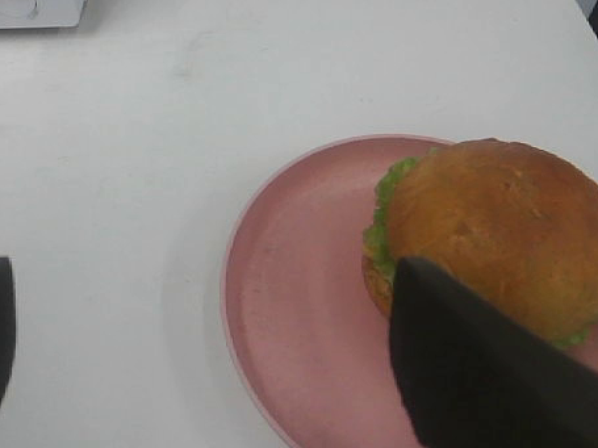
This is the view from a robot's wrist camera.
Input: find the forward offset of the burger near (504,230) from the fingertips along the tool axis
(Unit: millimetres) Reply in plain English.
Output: 150mm in the pointing direction.
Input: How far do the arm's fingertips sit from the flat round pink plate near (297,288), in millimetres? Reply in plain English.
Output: Around 274mm, I'd say.
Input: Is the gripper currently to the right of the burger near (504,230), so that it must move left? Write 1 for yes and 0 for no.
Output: 0
